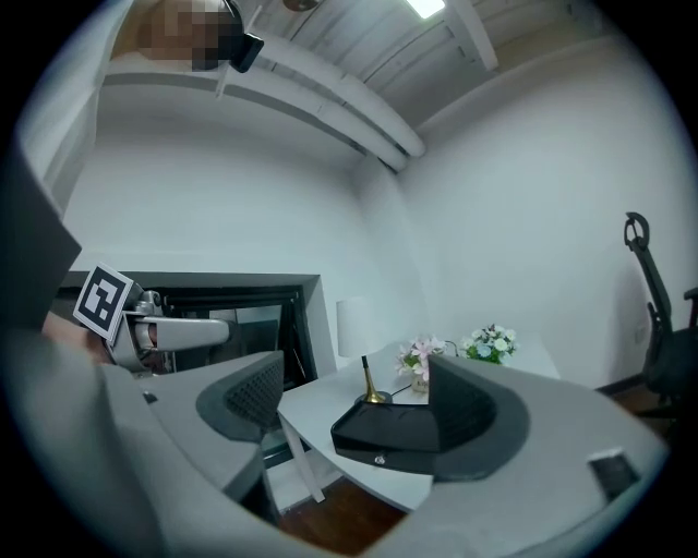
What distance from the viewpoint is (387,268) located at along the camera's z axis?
4.468 feet

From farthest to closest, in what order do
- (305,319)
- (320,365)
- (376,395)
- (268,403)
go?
(305,319) > (320,365) > (376,395) > (268,403)

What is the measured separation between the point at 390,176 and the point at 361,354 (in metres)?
1.563

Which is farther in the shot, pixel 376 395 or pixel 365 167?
pixel 365 167

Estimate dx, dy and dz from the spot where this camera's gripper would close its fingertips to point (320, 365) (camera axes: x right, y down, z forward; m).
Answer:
(-0.206, 0.557, 0.923)

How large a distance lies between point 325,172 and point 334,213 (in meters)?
0.497

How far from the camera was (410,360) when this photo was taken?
19.31 inches

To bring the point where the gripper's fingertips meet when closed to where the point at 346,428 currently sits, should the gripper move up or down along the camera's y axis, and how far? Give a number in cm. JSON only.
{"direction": "down", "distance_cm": 28.8}

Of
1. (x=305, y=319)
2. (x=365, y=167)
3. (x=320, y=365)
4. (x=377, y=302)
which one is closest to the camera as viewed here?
(x=320, y=365)

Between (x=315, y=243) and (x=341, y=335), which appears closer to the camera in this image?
(x=341, y=335)

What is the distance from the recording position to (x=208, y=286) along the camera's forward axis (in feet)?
2.534

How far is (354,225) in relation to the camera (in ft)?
4.693

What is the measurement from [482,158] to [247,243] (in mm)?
1719

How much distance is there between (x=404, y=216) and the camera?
1259 millimetres

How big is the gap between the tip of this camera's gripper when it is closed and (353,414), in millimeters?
376

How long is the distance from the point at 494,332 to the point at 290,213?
1218mm

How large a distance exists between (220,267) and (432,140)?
1.895 m

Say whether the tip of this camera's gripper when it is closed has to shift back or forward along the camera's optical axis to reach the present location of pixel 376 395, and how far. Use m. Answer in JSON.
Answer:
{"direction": "forward", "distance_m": 0.352}

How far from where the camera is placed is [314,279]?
3.549 ft

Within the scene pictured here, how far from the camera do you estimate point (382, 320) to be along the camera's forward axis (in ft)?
4.180

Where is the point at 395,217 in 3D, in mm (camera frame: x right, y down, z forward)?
(368, -495, 1302)

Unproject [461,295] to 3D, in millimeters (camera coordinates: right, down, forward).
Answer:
(836, 147, 1101)

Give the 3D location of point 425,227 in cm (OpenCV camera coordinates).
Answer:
(63.9, -42.4, 130.5)

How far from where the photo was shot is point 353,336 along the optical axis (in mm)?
450

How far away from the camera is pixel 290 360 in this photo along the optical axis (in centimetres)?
124.0

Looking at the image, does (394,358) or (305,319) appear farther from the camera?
(305,319)

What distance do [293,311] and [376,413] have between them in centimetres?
94.2
